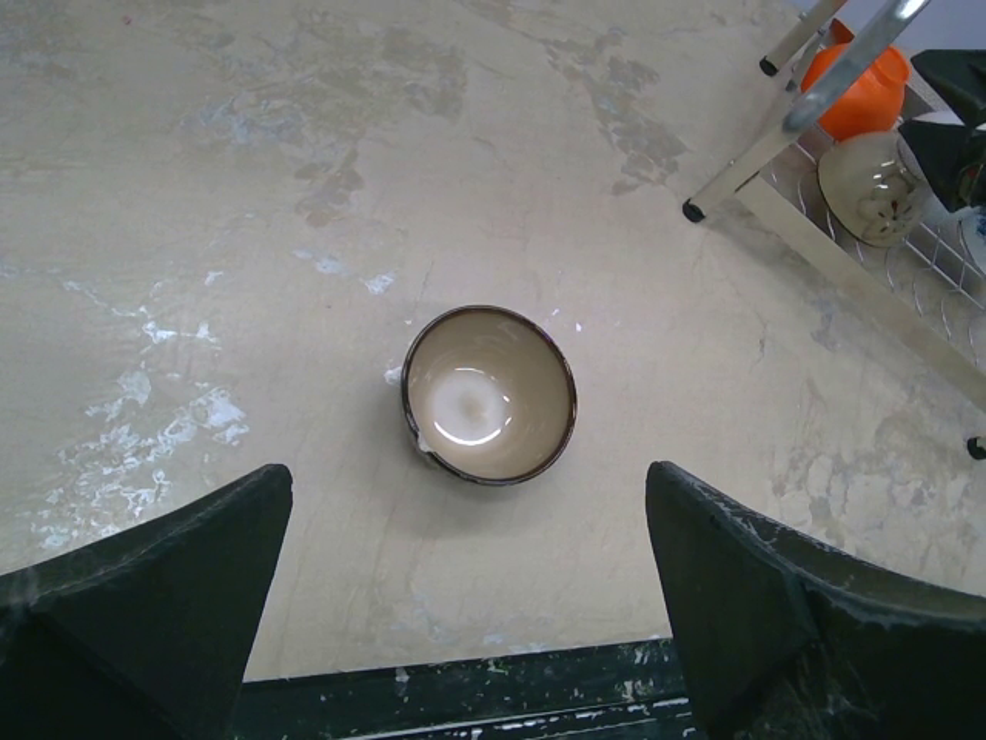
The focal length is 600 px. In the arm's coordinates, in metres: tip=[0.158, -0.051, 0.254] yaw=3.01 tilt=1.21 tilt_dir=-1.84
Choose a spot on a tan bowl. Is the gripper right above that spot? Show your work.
Tan bowl: pixel (487, 384)
Spot straight below the gripper: (344, 548)
Offset right in the image ≈ 0.085 m
Offset up in the image ≈ 0.109 m
Image right, in the arm's axes = (cos(yaw), sin(yaw)) = (cos(3.01), sin(3.01)) = (-0.991, 0.131)
Image up, in the arm's axes = (-sin(yaw), cos(yaw)) = (-0.131, -0.991)
Move = offset right * image right + offset up * image up = 0.085 * (-0.991, 0.131) + 0.109 * (-0.131, -0.991) = (-0.099, -0.097) m
Target = tip + move = (0.158, -0.051) + (-0.099, -0.097) = (0.059, -0.148) m
Length of the move = sqrt((-0.099)^2 + (-0.097)^2) = 0.139 m
Lined up (within 0.02 m)? 0.139 >= 0.02, so no
